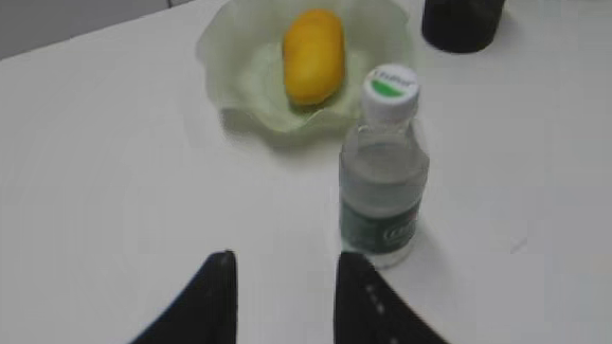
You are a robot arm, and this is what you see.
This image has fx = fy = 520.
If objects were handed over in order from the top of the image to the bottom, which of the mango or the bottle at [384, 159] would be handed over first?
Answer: The mango
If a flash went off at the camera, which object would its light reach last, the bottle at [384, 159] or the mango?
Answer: The mango
